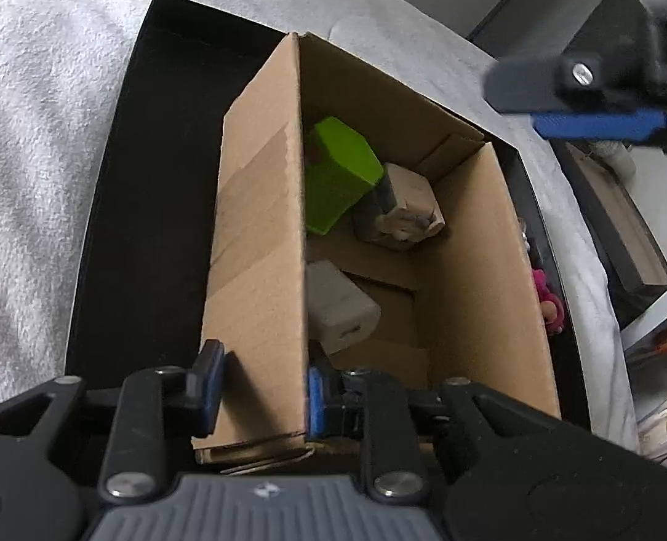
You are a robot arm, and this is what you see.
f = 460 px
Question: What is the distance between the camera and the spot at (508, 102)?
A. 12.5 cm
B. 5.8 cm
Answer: A

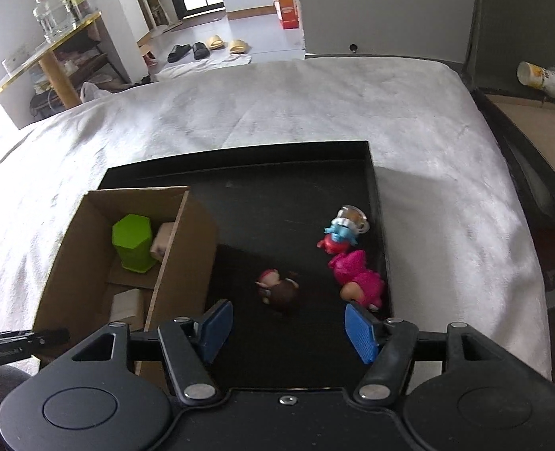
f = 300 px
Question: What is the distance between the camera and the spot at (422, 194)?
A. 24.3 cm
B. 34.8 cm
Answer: B

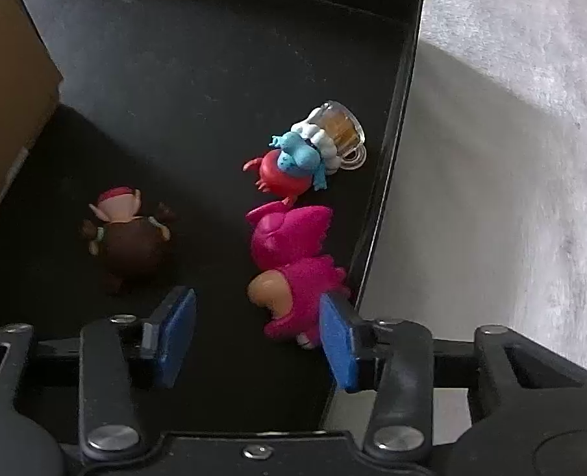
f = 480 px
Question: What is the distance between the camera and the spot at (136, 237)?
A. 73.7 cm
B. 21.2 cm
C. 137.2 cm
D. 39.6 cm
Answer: B

